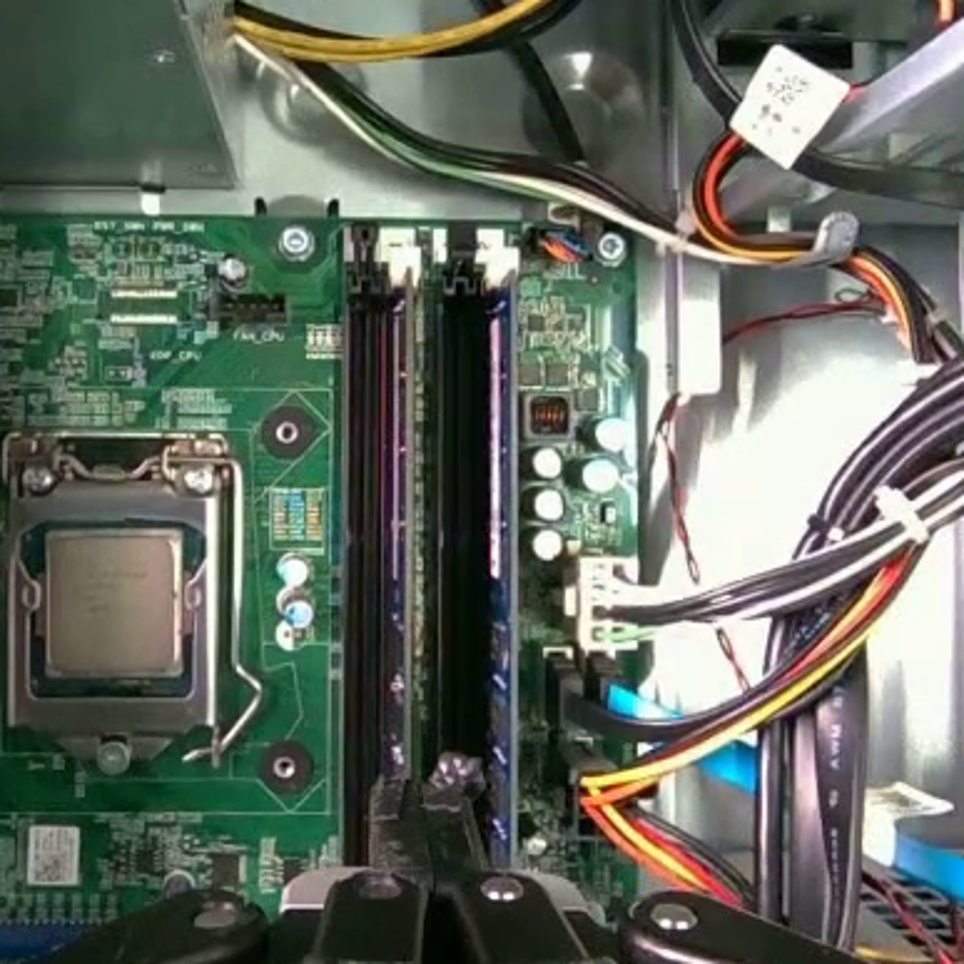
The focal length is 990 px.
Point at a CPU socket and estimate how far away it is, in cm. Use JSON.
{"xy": [123, 519], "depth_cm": 21.8}
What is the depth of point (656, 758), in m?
0.184
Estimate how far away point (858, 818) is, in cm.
16.5
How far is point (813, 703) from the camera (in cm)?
17.9
